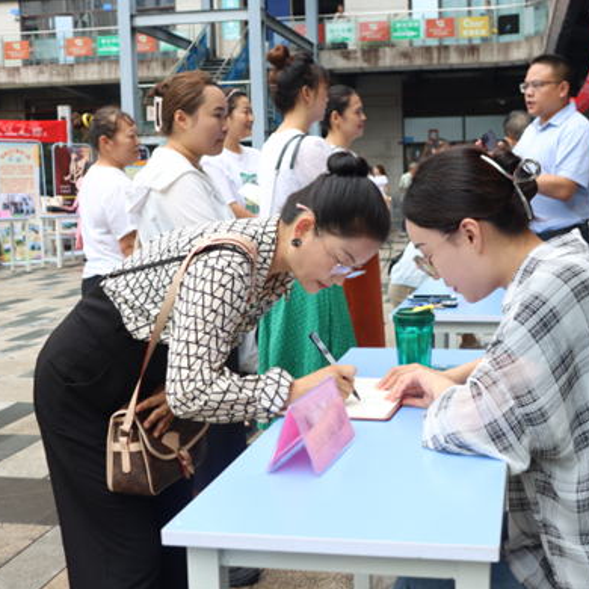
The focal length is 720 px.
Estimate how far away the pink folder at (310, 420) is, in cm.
120.9
